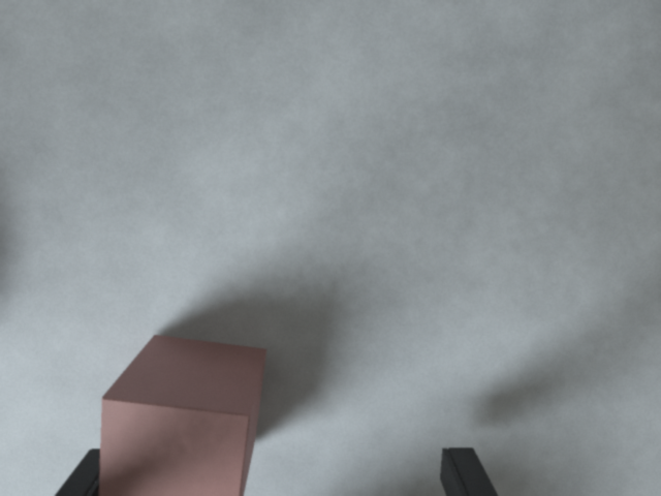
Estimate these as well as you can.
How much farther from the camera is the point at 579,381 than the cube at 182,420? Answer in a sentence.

From the camera, the point at 579,381 is more distant than the cube at 182,420 by 0.044 meters.

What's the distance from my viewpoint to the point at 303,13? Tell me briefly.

The depth of the point at 303,13 is 0.131 meters.

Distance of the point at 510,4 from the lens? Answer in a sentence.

The camera sees the point at 510,4 at a depth of 0.131 meters.

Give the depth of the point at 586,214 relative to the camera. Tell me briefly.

The depth of the point at 586,214 is 0.147 meters.

